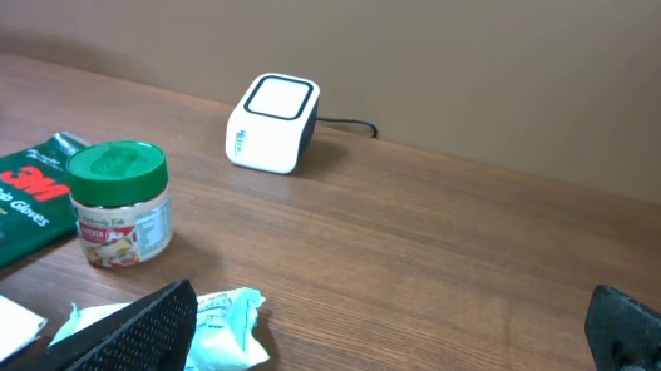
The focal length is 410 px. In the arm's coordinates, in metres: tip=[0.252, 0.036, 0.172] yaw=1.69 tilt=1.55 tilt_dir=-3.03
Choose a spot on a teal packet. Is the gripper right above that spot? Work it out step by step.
Teal packet: pixel (34, 216)
Spot straight below the gripper: below the image
Error right in the image ≈ -0.271 m
Error up in the image ≈ 0.209 m
Image right, in the arm's axes = (cos(yaw), sin(yaw)) = (cos(1.69), sin(1.69)) = (-0.119, 0.993)
Image up, in the arm's axes = (-sin(yaw), cos(yaw)) = (-0.993, -0.119)
Move = error right × image right + error up × image up = -0.271 × (-0.119, 0.993) + 0.209 × (-0.993, -0.119) = (-0.175, -0.294) m
Target = tip + move = (0.252, 0.036) + (-0.175, -0.294) = (0.077, -0.258) m
Distance to move = √((-0.175)² + (-0.294)²) = 0.342 m
Lined up (within 0.02 m)? 0.342 ≥ 0.02, so no
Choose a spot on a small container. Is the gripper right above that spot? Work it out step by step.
Small container: pixel (117, 179)
Spot straight below the gripper: below the image
Error right in the image ≈ -0.183 m
Error up in the image ≈ 0.184 m
Image right, in the arm's axes = (cos(yaw), sin(yaw)) = (cos(1.69), sin(1.69)) = (-0.119, 0.993)
Image up, in the arm's axes = (-sin(yaw), cos(yaw)) = (-0.993, -0.119)
Move = error right × image right + error up × image up = -0.183 × (-0.119, 0.993) + 0.184 × (-0.993, -0.119) = (-0.161, -0.204) m
Target = tip + move = (0.252, 0.036) + (-0.161, -0.204) = (0.091, -0.168) m
Distance to move = √((-0.161)² + (-0.204)²) = 0.260 m
Lined up (within 0.02 m)? 0.260 ≥ 0.02, so no
